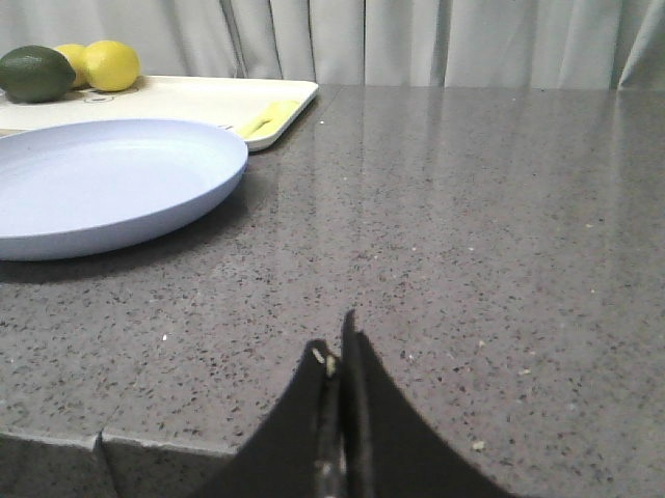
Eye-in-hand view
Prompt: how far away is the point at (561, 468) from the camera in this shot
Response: 179 millimeters.

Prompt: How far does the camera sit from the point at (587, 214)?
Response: 355 millimeters.

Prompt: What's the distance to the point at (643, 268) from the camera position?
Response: 291 millimeters.

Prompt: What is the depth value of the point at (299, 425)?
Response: 78 millimeters.

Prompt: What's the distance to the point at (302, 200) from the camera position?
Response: 380 millimeters.

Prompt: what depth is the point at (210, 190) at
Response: 316 millimeters.

